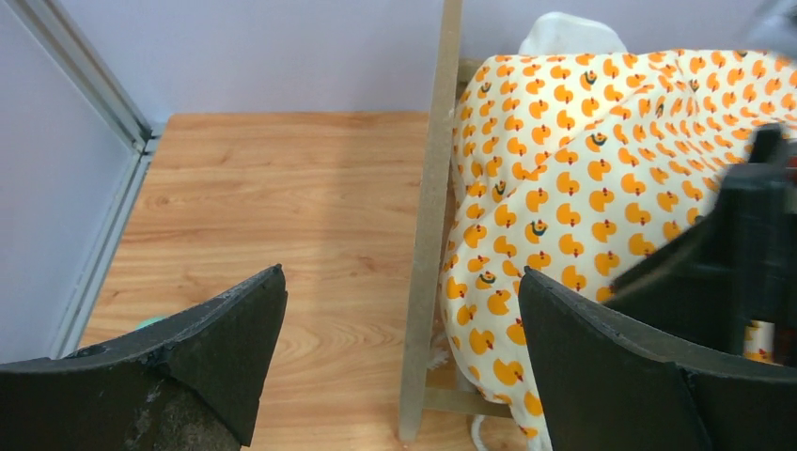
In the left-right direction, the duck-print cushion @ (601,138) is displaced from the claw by 140 mm right.
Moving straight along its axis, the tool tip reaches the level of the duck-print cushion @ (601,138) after 151 mm.
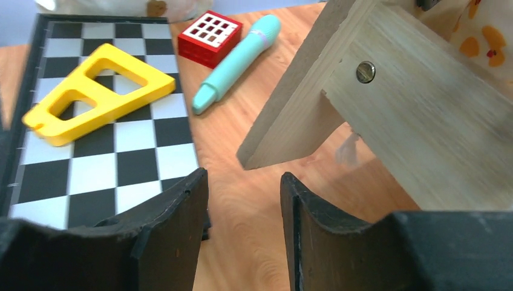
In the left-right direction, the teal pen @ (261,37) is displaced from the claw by 16 mm right.
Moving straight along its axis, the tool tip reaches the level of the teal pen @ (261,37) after 297 mm.
